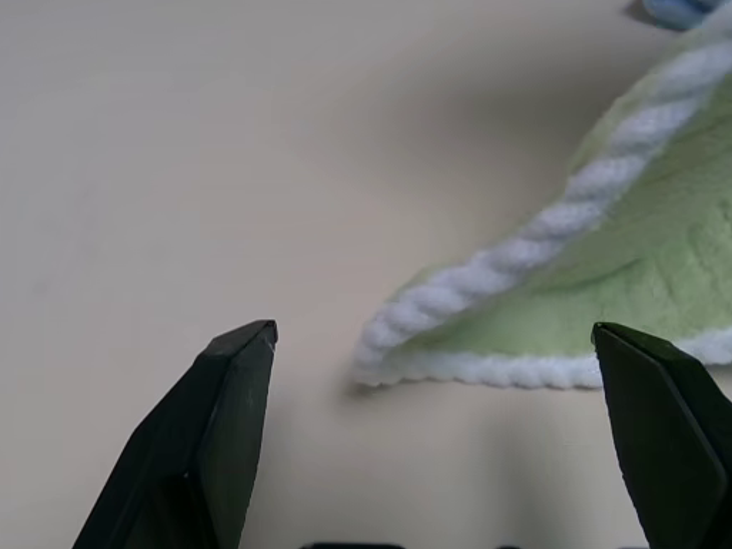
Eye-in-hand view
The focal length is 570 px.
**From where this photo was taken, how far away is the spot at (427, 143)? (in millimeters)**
around 277 mm

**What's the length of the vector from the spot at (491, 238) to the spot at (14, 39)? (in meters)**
around 0.347 m

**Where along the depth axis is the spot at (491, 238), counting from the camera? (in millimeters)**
around 229 mm

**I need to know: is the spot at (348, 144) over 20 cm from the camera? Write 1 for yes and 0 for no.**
1

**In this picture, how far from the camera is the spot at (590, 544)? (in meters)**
around 0.144 m

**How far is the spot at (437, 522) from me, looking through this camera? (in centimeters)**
around 14.9 cm

